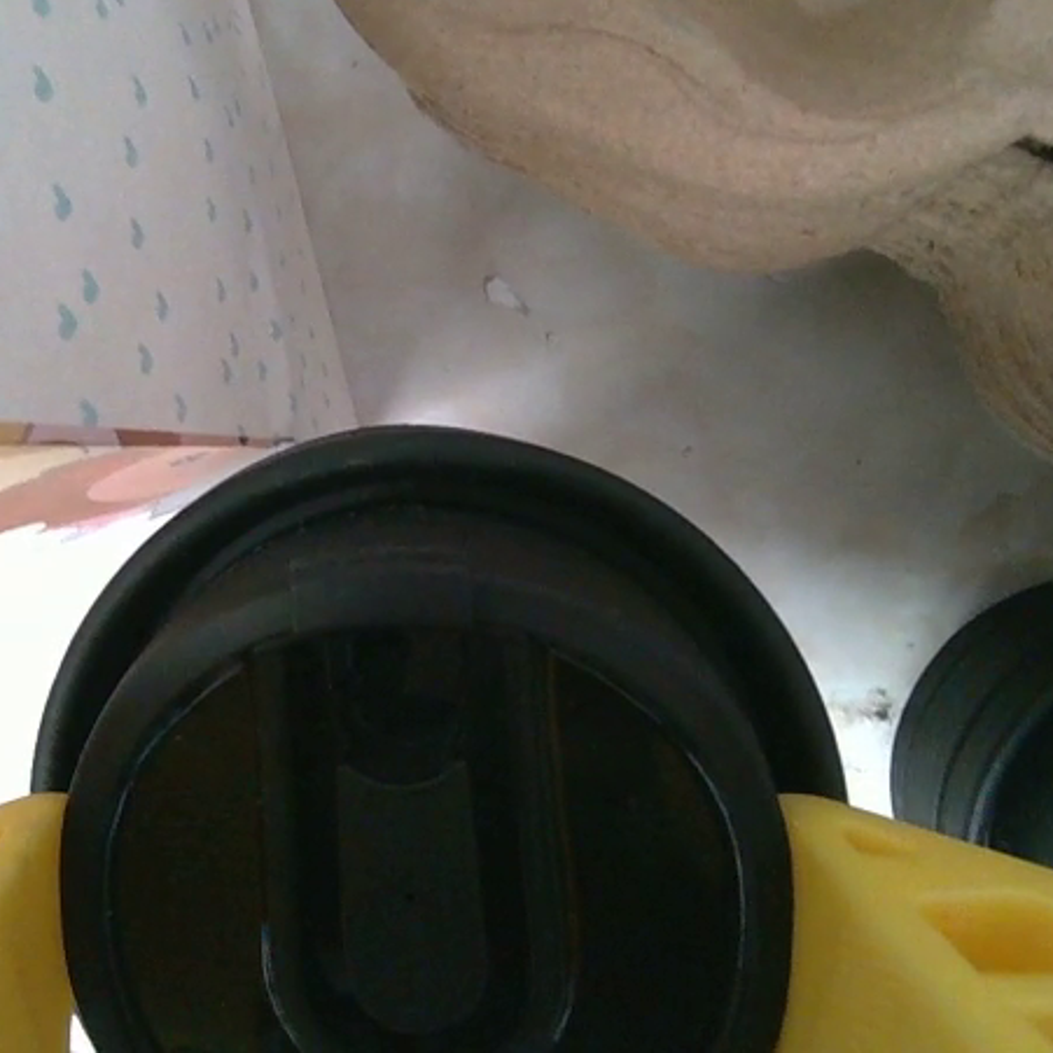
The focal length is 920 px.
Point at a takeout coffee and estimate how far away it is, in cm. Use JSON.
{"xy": [440, 797], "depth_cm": 8.2}
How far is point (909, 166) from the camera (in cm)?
10.7
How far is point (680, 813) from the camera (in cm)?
8.1
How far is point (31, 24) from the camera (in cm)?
8.8
